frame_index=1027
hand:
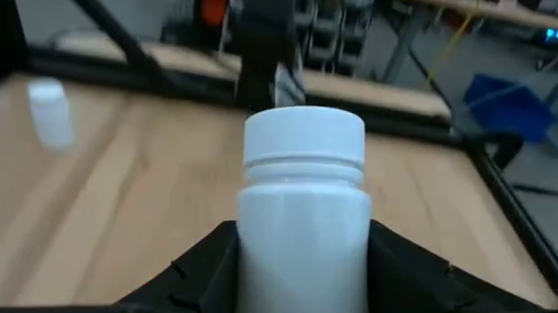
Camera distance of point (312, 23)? Depth: 2.092 m.
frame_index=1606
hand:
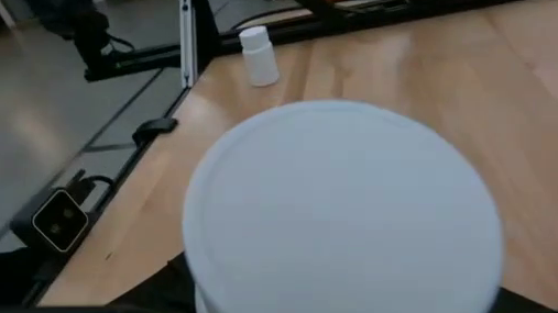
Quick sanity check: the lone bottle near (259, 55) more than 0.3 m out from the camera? Yes.
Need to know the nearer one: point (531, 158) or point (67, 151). Should be point (531, 158).
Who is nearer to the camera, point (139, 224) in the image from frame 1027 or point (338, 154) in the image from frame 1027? Should be point (338, 154) in the image from frame 1027.
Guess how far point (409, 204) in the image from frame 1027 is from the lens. I'd say 0.467 m.
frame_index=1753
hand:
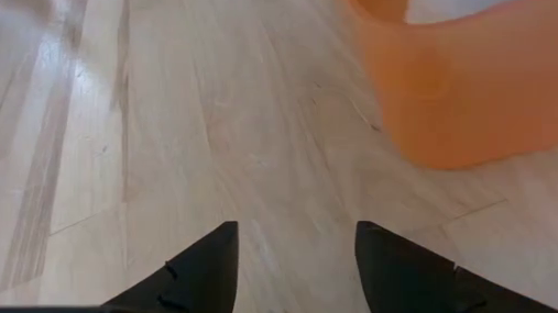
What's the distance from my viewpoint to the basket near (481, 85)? That's 0.093 m.
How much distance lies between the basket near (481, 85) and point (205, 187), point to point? I get 0.109 m.
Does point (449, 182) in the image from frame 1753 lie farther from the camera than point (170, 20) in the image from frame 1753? No.
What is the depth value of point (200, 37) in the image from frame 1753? I'd say 0.224 m.
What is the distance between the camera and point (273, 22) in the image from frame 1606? It's roughly 0.647 m from the lens.
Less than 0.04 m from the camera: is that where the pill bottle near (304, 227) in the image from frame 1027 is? No.
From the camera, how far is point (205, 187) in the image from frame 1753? Around 0.156 m.
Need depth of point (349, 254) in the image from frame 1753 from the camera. Maybe 0.119 m.
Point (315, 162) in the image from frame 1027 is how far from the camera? Roughly 0.087 m from the viewpoint.
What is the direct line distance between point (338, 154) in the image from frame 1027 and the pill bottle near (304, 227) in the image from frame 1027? Close to 0.020 m.
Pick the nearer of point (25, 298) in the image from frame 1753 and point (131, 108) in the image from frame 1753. Point (25, 298) in the image from frame 1753, by the look of it.
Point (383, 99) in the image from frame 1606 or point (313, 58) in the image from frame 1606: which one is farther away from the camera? Point (313, 58) in the image from frame 1606 lies farther out.
